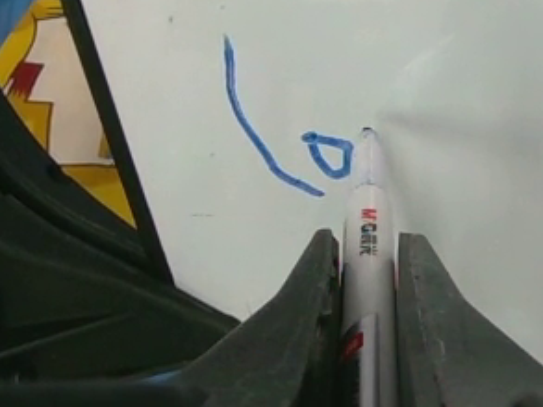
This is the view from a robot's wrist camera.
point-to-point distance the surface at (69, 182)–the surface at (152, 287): 5.1 cm
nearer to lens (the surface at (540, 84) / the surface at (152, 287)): the surface at (540, 84)
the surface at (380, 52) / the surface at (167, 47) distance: 6.0 cm
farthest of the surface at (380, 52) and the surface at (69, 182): the surface at (69, 182)
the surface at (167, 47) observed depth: 22.1 cm
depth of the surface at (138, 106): 23.6 cm
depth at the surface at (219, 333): 25.9 cm
